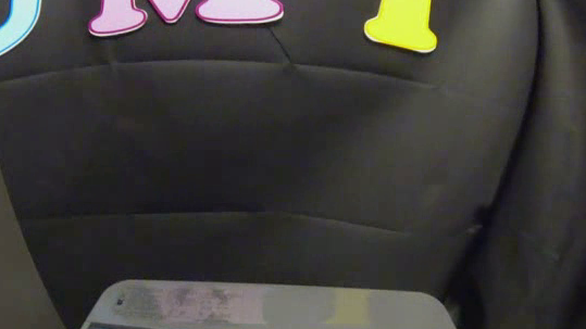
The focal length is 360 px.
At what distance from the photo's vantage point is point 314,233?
736 millimetres

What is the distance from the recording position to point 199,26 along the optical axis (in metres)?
0.57

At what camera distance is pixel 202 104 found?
0.62 meters

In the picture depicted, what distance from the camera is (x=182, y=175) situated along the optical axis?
0.66 m

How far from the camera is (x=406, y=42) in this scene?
0.63 meters

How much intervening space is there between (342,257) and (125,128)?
21.57 inches

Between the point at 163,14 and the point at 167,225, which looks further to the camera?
the point at 167,225

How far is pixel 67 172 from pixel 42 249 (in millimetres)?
238

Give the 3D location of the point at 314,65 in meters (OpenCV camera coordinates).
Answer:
(0.042, -0.207, 0.624)

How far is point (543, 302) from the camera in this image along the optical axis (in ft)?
1.83

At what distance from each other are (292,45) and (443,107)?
0.32 meters

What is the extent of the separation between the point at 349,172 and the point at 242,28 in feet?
1.22

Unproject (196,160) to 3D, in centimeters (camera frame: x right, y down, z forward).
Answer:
(-17.7, -1.4, 65.1)

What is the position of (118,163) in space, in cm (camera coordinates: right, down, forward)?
(-32.5, -1.8, 62.6)

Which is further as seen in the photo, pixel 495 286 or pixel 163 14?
pixel 495 286

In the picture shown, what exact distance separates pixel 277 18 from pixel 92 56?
329 mm

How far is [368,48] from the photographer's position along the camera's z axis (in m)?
0.62

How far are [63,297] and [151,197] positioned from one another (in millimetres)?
413

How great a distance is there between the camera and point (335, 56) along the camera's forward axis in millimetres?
622

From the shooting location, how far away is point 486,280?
747 millimetres
